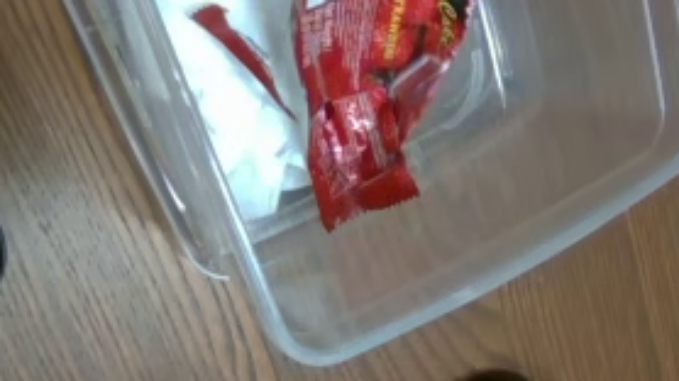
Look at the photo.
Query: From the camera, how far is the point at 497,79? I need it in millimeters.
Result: Roughly 387 mm
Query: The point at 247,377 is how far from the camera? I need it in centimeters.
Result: Roughly 35.3 cm
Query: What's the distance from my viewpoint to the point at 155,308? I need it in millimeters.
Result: Roughly 328 mm
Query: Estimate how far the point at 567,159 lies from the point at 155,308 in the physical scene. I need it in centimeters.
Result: Roughly 18.4 cm
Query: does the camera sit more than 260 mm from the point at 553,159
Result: Yes
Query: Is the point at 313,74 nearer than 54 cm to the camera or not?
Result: Yes
